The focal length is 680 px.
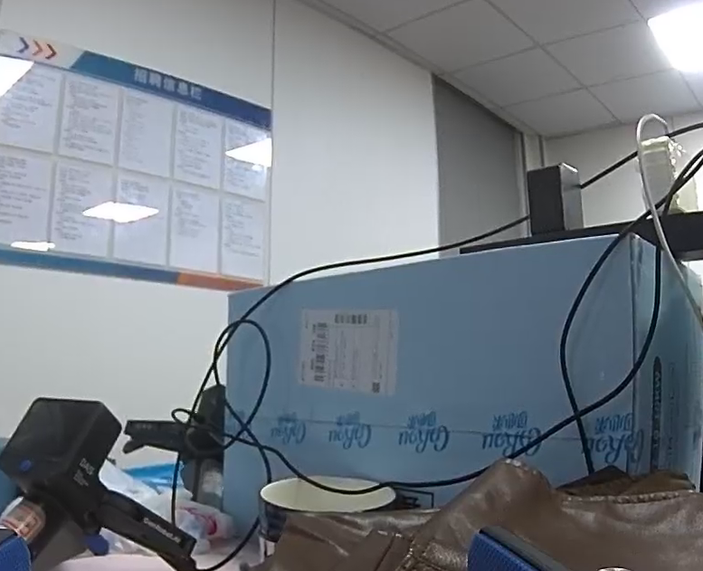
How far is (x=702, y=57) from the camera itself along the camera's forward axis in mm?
3144

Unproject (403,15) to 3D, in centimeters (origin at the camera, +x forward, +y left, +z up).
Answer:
(318.6, -29.2, 134.7)

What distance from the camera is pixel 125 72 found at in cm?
233.8

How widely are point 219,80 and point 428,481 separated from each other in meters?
2.41

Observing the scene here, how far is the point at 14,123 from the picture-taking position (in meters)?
2.01

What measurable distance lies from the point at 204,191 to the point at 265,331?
194.7 cm

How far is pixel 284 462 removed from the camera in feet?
2.03

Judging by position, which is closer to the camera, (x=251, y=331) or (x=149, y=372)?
(x=251, y=331)

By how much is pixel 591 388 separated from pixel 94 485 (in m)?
0.38

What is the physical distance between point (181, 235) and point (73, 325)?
1.815ft

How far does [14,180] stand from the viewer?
2006 millimetres

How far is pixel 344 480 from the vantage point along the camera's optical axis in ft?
1.93

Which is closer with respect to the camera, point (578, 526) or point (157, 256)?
point (578, 526)

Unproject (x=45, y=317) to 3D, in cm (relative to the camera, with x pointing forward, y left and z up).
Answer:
(204.4, 99.3, -8.8)

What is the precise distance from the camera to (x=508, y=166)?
4.27 m

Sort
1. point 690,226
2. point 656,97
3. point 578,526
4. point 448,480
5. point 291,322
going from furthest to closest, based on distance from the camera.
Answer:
point 656,97, point 291,322, point 448,480, point 690,226, point 578,526

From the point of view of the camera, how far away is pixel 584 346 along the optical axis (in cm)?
45.9

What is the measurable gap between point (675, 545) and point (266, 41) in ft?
9.43

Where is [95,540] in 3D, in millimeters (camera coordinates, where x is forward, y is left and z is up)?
(535, 224, -224)

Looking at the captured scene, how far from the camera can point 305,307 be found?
0.68 meters

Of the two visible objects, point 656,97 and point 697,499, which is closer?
point 697,499

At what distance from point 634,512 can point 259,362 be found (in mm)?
454

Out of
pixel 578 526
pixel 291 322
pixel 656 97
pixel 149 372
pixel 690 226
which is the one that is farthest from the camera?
pixel 656 97
